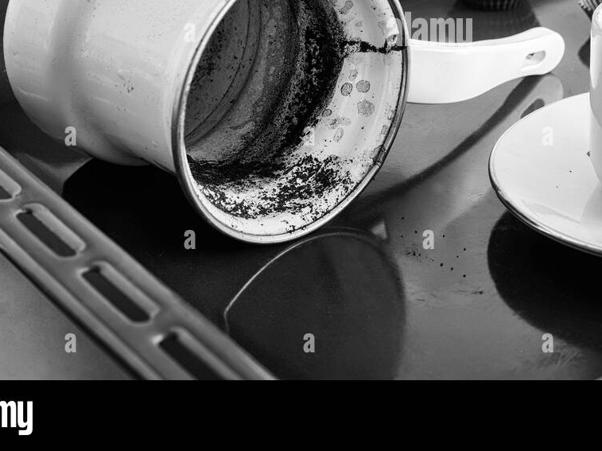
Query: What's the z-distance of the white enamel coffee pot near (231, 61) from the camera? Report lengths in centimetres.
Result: ~53.2 centimetres
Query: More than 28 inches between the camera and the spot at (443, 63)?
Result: Nope
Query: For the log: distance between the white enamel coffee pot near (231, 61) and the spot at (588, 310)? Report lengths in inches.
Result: ~5.6 inches
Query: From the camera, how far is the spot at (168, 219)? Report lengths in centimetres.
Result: ~50.2 centimetres
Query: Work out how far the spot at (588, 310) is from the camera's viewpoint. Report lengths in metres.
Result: ~0.458 metres
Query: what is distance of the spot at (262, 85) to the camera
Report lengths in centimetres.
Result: ~52.6 centimetres
